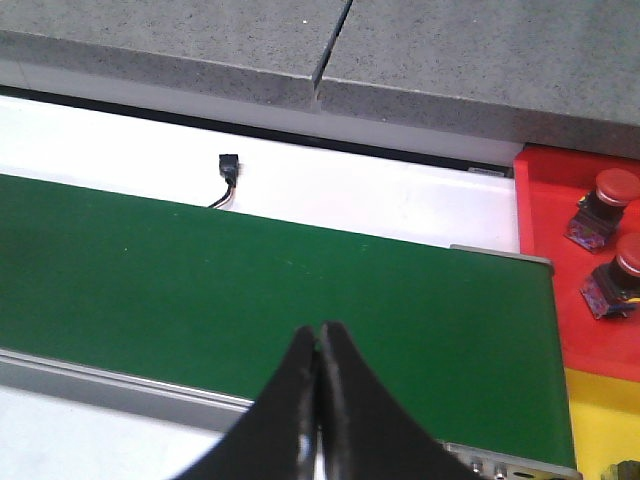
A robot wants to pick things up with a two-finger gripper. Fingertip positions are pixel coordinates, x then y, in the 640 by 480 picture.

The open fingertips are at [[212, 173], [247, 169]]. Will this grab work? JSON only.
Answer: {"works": true}

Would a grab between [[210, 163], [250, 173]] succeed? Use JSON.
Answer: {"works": true}

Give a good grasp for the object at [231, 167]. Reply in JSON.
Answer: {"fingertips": [[206, 172], [252, 167]]}

